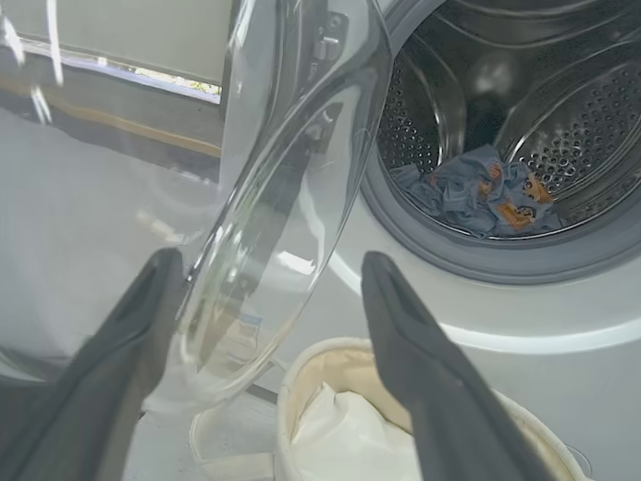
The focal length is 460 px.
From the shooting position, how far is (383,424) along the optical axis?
59.1cm

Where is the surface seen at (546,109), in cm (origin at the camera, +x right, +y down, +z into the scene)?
(37.0, -21.7, 76.8)

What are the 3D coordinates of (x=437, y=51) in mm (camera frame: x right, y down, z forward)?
(197, -321, 772)

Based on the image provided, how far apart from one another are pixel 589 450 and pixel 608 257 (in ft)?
0.867

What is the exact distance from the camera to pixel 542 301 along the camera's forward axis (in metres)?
0.543

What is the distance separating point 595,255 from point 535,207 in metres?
0.123

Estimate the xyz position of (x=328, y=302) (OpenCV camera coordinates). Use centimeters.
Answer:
(0.8, 7.9, 59.6)

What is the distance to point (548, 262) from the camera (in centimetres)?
53.1

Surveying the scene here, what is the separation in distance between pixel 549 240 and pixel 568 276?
0.190 feet

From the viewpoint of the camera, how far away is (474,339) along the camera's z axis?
0.572m

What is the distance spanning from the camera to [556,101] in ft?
2.489

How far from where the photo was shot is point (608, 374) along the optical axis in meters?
0.538

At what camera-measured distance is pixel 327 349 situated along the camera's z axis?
0.573 metres

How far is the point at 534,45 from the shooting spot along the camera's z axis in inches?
28.46

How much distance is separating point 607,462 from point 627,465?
23 mm

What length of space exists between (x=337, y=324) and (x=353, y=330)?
0.076ft

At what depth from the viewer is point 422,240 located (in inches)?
22.13
